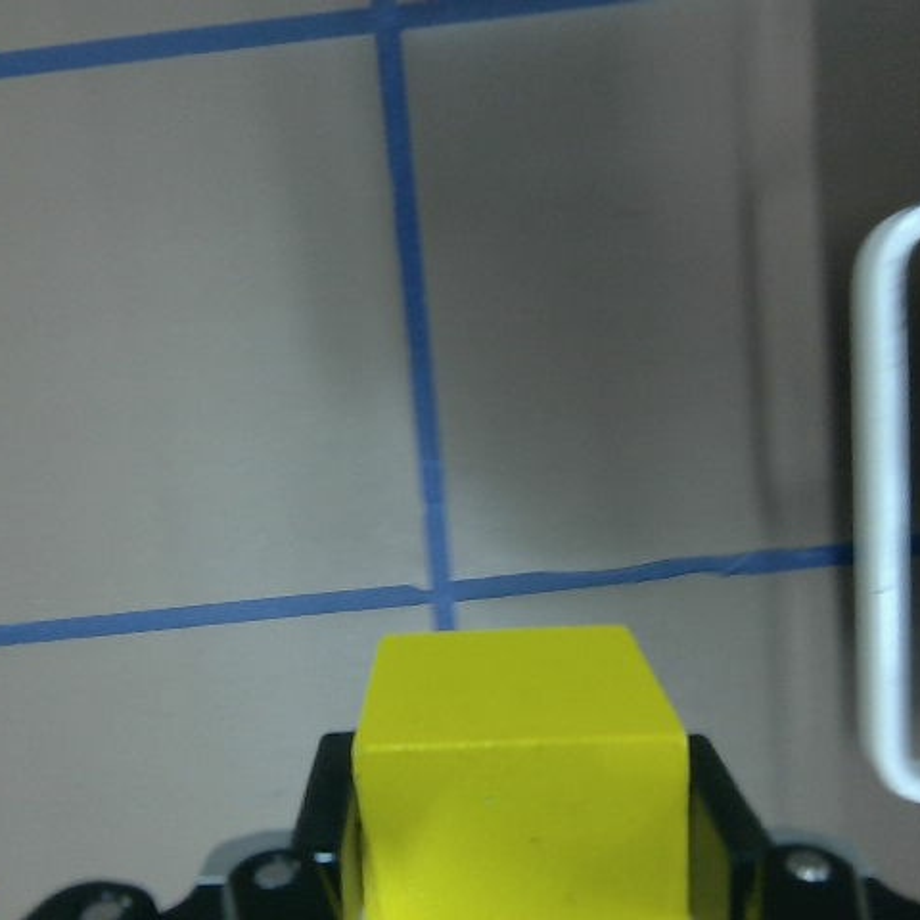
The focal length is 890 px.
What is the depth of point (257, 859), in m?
0.114
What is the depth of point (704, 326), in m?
0.382
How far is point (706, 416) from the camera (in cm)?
38.9
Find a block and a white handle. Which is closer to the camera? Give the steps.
Block: pixel (522, 765), depth ≈ 13.3 cm
White handle: pixel (888, 537), depth ≈ 30.0 cm
Depths: 13.3 < 30.0
Closer to the camera: block
